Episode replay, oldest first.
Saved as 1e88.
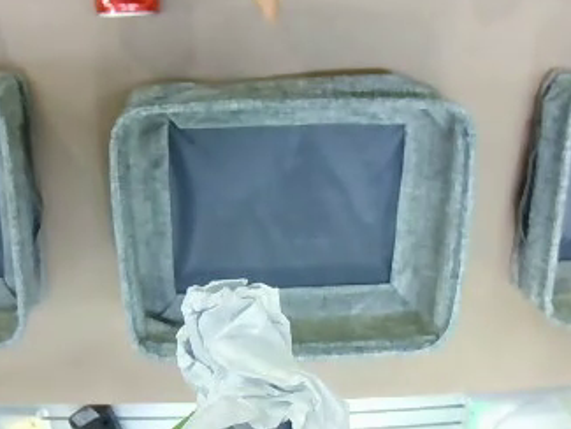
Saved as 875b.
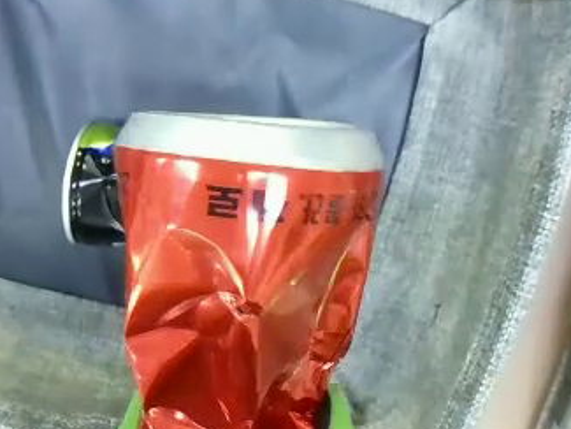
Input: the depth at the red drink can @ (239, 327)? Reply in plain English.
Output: Around 0.109 m.
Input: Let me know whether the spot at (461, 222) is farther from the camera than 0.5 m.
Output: Nope.
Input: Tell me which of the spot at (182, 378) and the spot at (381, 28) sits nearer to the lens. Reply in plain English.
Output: Pretty sure it's the spot at (182, 378).
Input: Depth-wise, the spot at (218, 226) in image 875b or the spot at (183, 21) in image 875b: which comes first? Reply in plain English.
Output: It looks like the spot at (218, 226) in image 875b is nearer.
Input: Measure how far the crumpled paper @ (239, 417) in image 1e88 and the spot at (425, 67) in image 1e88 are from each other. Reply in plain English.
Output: roughly 0.482 m
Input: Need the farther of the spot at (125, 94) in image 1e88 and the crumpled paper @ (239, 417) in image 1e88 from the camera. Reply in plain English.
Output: That would be the spot at (125, 94) in image 1e88.
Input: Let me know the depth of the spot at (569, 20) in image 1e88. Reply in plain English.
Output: About 0.542 m.
